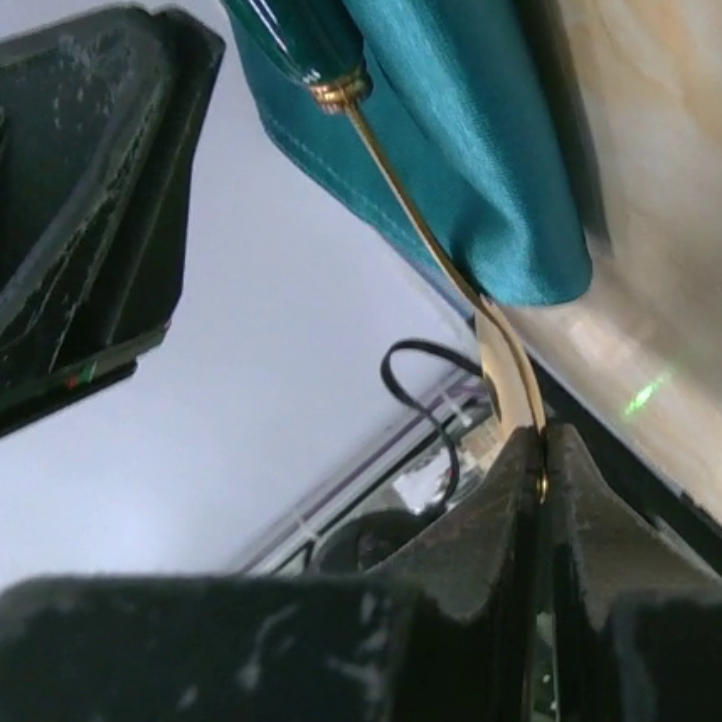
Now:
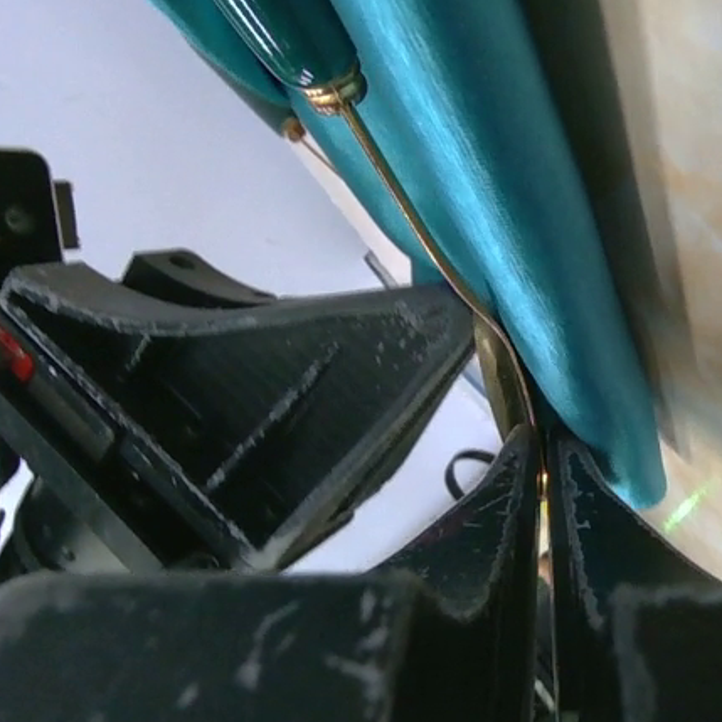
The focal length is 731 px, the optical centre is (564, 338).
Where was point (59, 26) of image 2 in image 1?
out of view
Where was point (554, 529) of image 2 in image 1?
on the gripper
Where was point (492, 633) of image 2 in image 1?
on the gripper
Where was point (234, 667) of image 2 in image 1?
on the gripper
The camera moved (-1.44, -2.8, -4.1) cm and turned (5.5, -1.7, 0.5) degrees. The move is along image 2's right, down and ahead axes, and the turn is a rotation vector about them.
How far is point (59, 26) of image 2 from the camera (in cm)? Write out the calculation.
Same point in image 1: out of view, so can't triangulate
Depth by eye ≈ 36.5 cm
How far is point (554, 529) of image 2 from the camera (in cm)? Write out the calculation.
Same point in image 1: it moves with the camera, so can't triangulate
Depth by eye ≈ 9.0 cm
